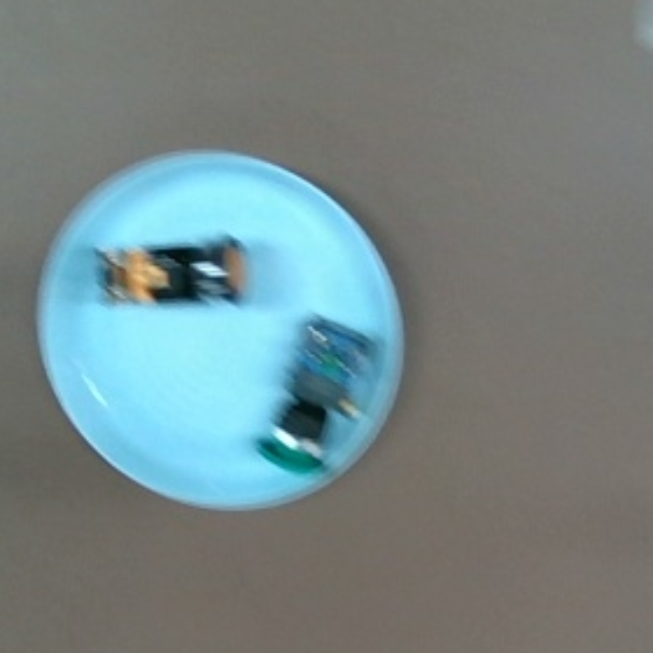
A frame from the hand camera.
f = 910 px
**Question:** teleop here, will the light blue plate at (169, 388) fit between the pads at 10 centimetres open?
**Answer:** No.

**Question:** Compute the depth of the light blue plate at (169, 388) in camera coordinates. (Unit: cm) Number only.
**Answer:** 49.6

